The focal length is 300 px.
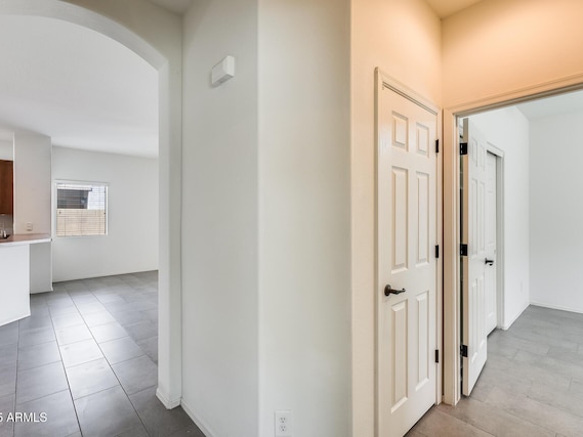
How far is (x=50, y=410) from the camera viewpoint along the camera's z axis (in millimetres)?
2127

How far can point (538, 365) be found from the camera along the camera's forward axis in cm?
254

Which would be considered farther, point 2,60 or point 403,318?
point 2,60

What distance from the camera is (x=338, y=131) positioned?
145 centimetres

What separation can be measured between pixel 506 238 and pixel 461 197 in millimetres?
1796

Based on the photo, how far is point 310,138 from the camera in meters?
1.46

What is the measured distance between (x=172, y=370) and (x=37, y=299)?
4319mm

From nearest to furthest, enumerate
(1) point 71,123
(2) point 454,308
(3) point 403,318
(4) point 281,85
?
(4) point 281,85
(3) point 403,318
(2) point 454,308
(1) point 71,123

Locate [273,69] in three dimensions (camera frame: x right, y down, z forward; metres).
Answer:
(-0.09, -0.73, 1.44)

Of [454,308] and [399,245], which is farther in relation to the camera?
[454,308]

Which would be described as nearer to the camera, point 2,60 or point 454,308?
point 454,308

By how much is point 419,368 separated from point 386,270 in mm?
814

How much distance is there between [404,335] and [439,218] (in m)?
0.85

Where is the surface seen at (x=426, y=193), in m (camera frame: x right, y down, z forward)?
(0.90, -0.16, 1.93)

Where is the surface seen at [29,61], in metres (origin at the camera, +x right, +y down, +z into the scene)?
(-2.31, -1.38, 2.70)

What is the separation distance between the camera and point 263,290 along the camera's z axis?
143 centimetres

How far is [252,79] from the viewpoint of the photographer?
145 cm

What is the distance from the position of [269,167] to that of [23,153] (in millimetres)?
5651

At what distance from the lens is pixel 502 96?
1.81 meters

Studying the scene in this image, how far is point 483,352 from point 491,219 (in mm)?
1233

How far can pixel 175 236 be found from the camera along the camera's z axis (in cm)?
210

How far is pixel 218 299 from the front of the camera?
172 cm

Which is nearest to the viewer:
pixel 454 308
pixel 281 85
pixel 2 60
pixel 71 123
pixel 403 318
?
pixel 281 85
